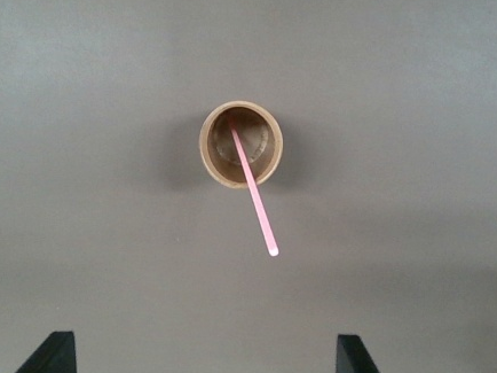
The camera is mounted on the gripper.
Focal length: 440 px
In the image from the wrist camera, what shift lines the gripper up on the tan cup? A rough figure will do. Right 40 mm, up 70 mm.
Tell me how much farther the gripper must advance to line up with the pale-pink chopstick. A rough figure will do. 200 mm.
After going 800 mm forward, am I still short of the tan cup? No.
How far across, left or right, is the pale-pink chopstick from the jaws? A rough figure will do. Right 36 mm.
